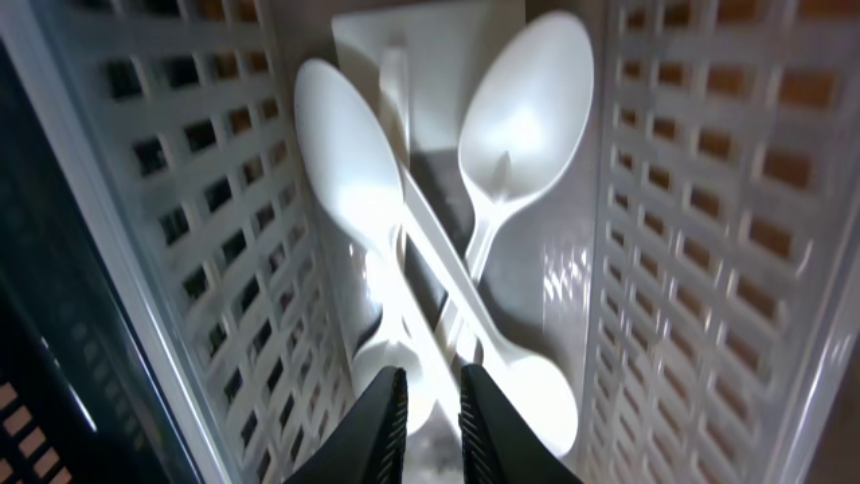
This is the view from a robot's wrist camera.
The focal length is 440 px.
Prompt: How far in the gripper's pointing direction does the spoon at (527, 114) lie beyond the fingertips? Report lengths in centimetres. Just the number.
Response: 7.3

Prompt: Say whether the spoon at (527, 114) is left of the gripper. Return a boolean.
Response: False

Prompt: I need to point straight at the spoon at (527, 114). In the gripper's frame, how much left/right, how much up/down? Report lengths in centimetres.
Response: right 3.2, then up 4.9

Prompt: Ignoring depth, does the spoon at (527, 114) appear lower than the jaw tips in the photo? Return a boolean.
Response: False

